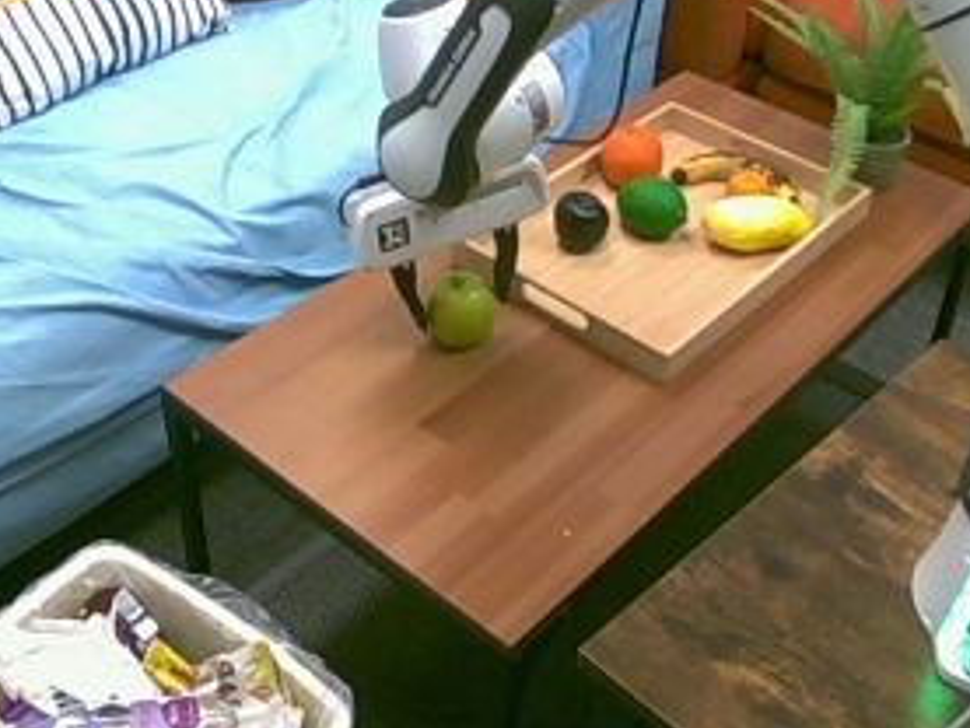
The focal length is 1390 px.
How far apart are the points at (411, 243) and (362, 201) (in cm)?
6.6
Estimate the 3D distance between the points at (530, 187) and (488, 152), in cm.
22.0
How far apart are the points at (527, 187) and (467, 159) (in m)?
0.243
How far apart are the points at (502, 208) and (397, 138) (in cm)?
24.0
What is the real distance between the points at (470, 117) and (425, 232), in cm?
26.2
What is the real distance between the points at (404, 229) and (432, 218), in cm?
2.9
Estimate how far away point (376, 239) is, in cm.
129.8
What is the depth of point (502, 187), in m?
1.329
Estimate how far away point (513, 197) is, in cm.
133.7
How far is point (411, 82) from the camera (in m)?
1.212
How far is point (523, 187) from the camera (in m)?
1.336
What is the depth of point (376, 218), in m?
1.286
